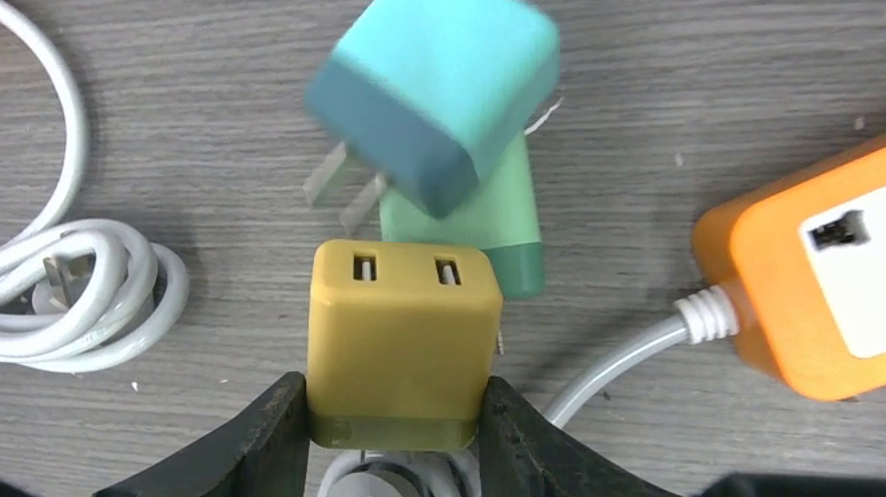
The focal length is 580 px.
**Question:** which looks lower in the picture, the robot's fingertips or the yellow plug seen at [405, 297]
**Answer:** The robot's fingertips.

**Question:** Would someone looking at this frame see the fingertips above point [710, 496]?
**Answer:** Yes.

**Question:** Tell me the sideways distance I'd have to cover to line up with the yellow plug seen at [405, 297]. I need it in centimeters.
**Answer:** 0.4 cm to the right.

